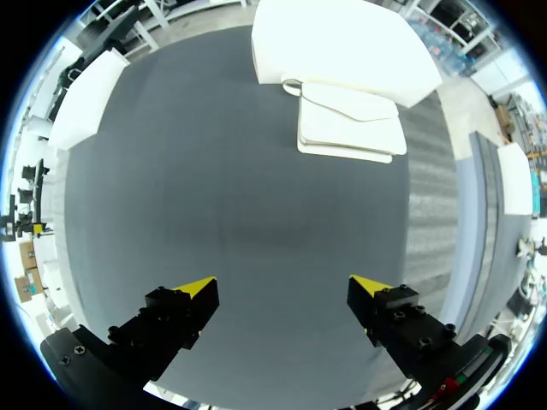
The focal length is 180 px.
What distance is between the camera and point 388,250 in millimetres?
307

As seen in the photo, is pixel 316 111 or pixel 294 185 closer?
pixel 316 111

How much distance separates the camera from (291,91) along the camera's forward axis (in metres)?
0.316

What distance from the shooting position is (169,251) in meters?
0.327

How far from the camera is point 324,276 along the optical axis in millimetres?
311

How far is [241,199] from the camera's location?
0.325 metres

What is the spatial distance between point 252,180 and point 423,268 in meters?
0.435

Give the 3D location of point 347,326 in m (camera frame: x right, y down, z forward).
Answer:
(0.155, 0.260, 0.301)

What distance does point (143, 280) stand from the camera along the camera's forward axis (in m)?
0.327

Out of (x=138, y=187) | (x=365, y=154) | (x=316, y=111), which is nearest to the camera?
(x=316, y=111)

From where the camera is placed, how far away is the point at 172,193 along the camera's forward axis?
1.088 feet

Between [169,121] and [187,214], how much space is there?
0.739 feet

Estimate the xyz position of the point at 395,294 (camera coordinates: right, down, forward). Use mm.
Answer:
(60, 44, 66)

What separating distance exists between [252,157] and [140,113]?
362 millimetres

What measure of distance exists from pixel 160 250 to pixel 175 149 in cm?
21.7

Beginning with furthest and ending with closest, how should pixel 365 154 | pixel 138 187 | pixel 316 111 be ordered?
1. pixel 138 187
2. pixel 365 154
3. pixel 316 111

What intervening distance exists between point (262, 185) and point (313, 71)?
256 mm

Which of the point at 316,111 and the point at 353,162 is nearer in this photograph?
the point at 316,111

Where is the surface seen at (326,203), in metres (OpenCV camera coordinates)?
(0.095, -0.003, 0.318)

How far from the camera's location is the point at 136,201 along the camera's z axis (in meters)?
0.336

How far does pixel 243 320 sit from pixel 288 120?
1.348 ft

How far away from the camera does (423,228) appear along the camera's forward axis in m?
0.304
